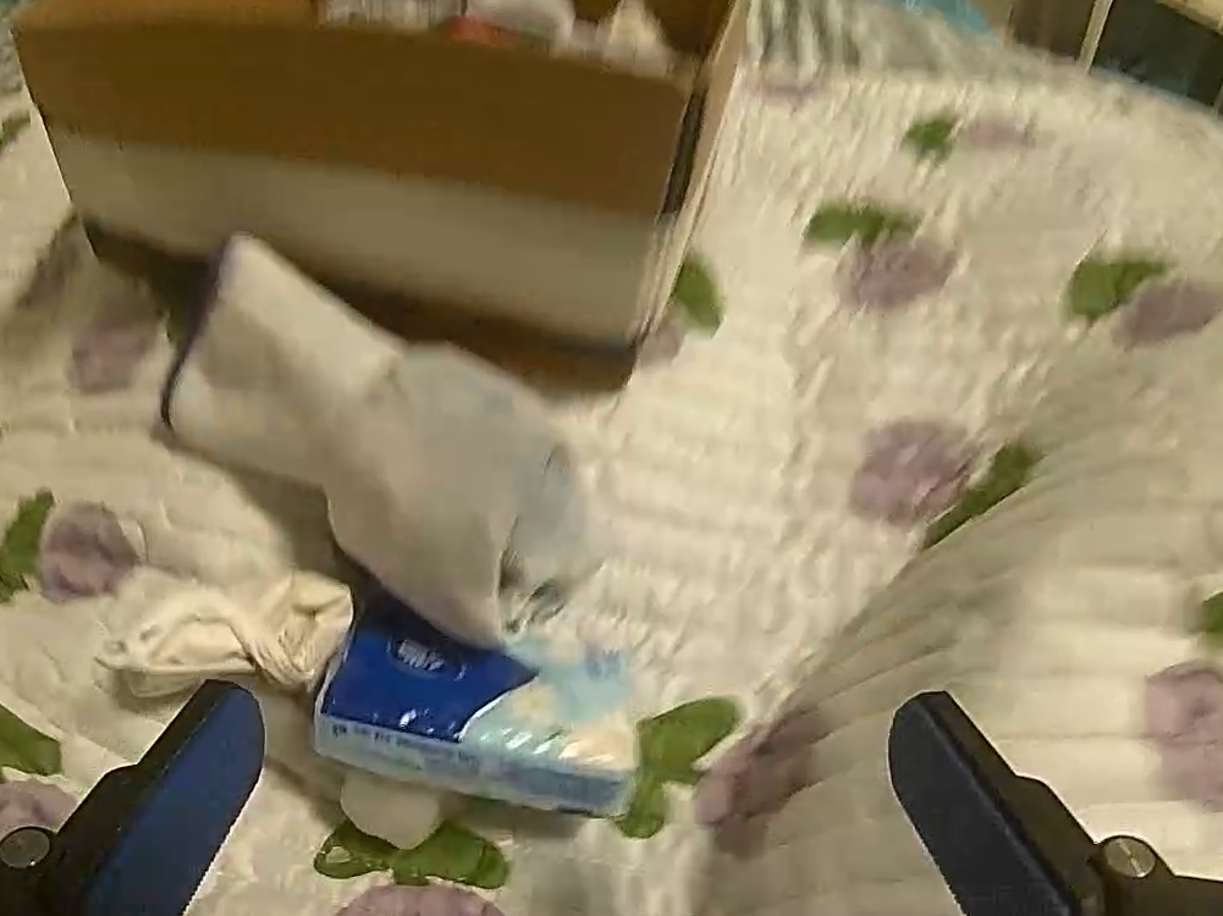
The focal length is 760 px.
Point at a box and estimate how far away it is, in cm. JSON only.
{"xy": [495, 185], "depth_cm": 17.8}
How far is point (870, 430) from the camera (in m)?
0.244
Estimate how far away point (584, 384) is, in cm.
23.8
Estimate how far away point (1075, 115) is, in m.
0.295
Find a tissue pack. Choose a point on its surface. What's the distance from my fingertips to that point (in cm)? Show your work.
Where the fingertips would meet: pixel (583, 681), depth ≈ 12.9 cm
Tissue pack: pixel (535, 719), depth ≈ 16.1 cm
Ahead = object depth - fingertip depth = 16.1 - 12.9 = 3.2 cm
Right of the fingertips ≈ -1.0 cm
Down from the fingertips ≈ 1.8 cm
Straight-line distance = √(ahead² + right² + down²) = √(3.2² + (-1.0)² + 1.8²) = 3.8 cm
